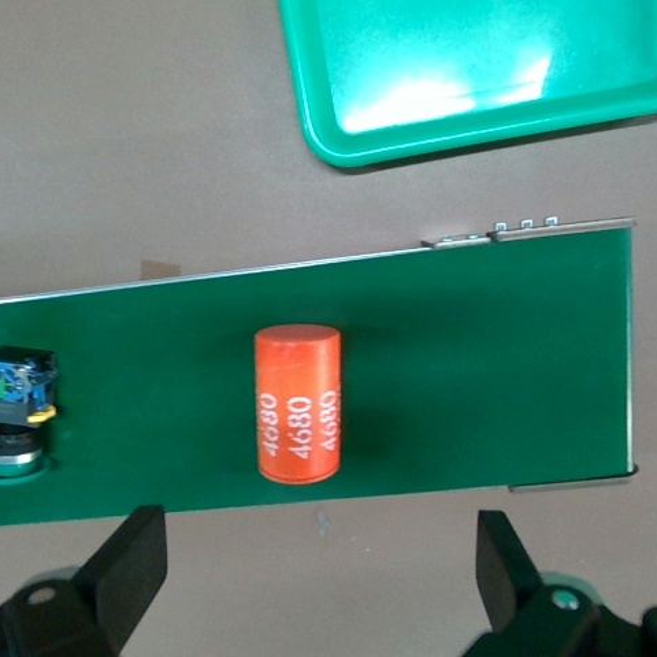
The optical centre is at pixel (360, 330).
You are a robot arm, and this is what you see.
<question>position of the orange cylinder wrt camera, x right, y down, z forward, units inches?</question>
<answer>-1.2, 0.5, 9.9</answer>
